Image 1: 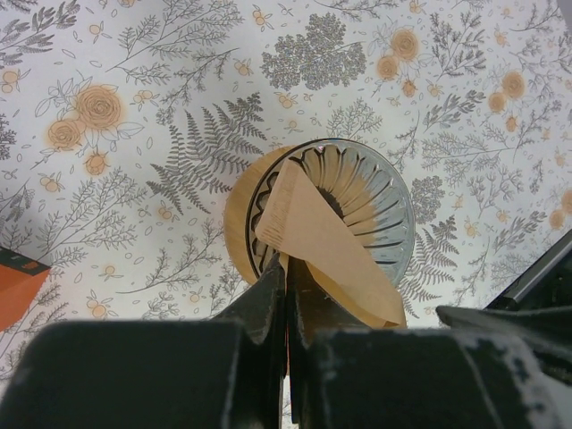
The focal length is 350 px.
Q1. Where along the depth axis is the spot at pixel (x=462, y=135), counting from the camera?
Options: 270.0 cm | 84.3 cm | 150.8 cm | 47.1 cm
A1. 47.1 cm

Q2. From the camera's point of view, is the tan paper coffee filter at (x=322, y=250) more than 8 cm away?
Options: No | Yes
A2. Yes

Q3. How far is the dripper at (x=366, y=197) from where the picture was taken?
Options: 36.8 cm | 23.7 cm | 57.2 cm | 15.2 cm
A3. 23.7 cm

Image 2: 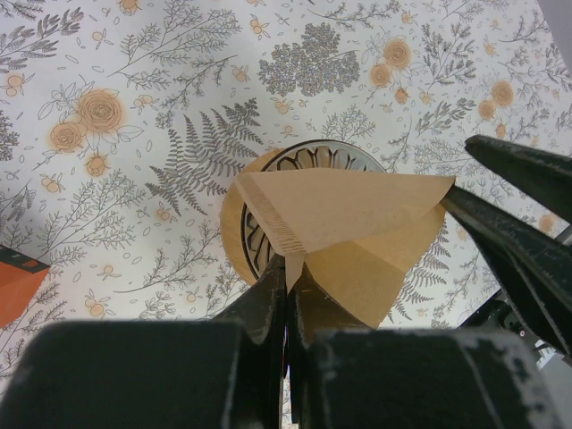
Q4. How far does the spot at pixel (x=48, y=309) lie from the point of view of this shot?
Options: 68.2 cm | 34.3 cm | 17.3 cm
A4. 34.3 cm

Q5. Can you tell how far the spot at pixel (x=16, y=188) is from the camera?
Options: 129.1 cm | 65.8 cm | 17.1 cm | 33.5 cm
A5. 33.5 cm

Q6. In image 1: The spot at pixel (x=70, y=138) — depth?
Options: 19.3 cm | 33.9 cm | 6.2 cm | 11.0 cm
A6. 33.9 cm

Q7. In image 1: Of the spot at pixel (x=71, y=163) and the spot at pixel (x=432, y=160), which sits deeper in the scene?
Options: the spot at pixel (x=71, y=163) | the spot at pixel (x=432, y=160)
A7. the spot at pixel (x=432, y=160)

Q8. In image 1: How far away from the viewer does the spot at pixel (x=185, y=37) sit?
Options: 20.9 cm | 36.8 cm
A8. 36.8 cm

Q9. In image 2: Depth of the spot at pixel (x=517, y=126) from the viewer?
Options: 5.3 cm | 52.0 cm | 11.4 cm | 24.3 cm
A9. 52.0 cm

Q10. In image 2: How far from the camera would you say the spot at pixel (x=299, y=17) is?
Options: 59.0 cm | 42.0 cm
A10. 42.0 cm

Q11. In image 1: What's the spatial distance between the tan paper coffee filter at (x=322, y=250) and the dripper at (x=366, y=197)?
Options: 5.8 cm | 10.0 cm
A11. 10.0 cm

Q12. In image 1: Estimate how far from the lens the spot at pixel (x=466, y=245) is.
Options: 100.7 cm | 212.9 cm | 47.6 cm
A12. 47.6 cm

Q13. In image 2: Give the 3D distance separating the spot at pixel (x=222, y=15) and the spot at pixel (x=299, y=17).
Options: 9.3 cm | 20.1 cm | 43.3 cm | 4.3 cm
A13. 9.3 cm

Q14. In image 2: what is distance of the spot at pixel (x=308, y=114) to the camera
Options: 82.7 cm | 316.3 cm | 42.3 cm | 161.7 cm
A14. 42.3 cm

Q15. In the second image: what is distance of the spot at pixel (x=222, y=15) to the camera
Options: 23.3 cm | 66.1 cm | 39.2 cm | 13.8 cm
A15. 39.2 cm

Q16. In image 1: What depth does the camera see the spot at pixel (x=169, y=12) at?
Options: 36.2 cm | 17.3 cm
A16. 36.2 cm

